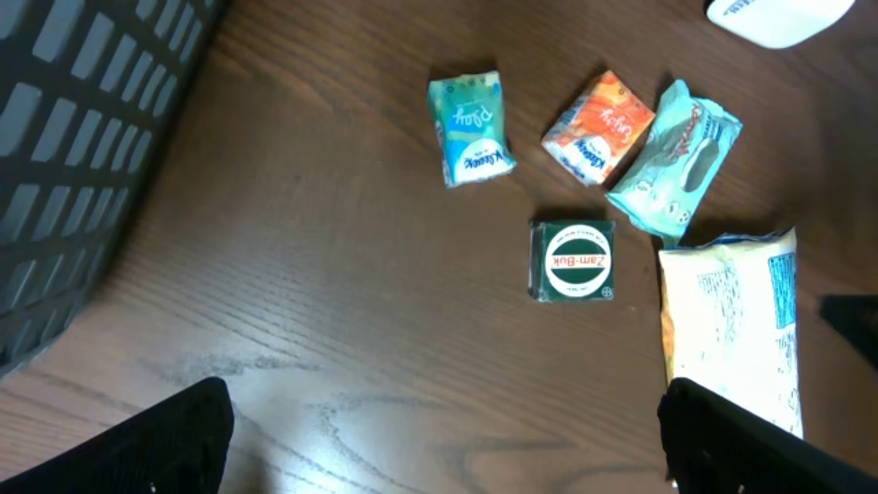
Is the dark-green box at [571, 244] less than 10 cm from where the fingers end? Return JSON. Answer: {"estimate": false}
